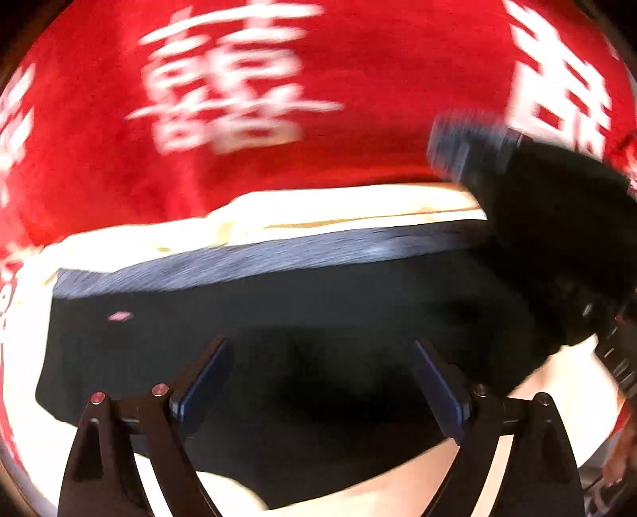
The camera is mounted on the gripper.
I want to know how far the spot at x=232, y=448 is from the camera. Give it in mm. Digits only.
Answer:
148
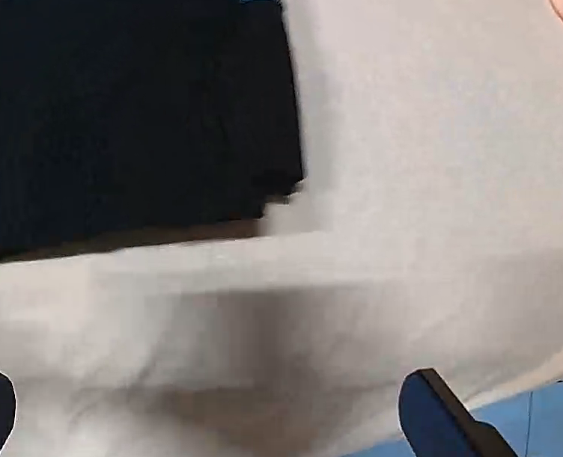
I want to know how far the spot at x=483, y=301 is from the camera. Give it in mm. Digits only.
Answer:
311
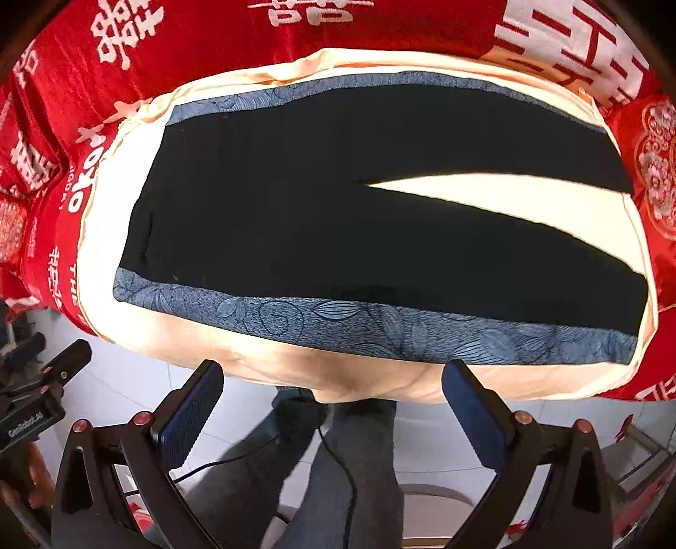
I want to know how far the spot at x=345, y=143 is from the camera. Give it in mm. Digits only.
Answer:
272
